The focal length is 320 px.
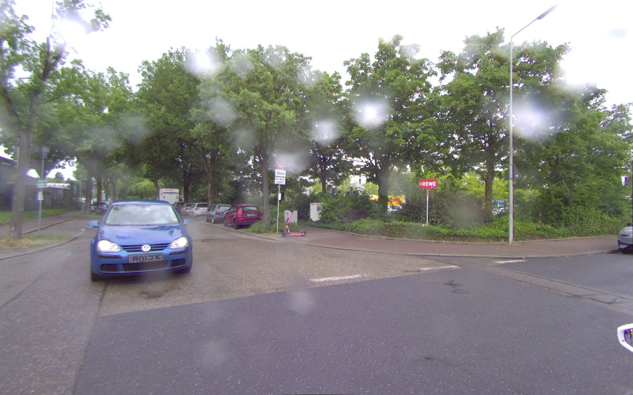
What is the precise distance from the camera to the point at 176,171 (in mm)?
40058

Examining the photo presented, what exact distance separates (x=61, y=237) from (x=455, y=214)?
15.6 meters

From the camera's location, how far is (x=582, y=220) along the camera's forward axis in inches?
669

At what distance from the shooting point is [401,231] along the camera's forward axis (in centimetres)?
1387

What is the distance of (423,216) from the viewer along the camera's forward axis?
15074 millimetres

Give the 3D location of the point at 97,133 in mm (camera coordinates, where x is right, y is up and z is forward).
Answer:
(-16785, 4871, 24650)

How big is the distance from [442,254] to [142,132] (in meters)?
25.7

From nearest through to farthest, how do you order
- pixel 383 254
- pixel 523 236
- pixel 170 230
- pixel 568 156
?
pixel 170 230 → pixel 383 254 → pixel 523 236 → pixel 568 156

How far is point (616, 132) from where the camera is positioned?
21514mm

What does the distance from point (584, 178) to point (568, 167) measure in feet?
4.18

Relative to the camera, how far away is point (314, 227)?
1668cm

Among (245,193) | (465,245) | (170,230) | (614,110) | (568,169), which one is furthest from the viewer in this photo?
(245,193)

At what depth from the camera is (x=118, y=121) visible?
22.6 m

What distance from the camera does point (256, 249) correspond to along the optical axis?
9688 mm

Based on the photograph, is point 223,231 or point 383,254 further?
point 223,231

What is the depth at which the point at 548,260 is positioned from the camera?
9040mm

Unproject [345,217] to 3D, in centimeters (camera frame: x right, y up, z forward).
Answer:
(139, -90, 1718)

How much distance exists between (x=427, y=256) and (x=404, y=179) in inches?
1053

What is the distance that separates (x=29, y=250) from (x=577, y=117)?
2281cm

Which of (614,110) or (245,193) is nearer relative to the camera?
(614,110)

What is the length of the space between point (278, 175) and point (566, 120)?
14.8 metres

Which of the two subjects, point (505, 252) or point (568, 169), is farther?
point (568, 169)

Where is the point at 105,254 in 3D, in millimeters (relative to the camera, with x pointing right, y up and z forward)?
(-3672, -897, 5576)
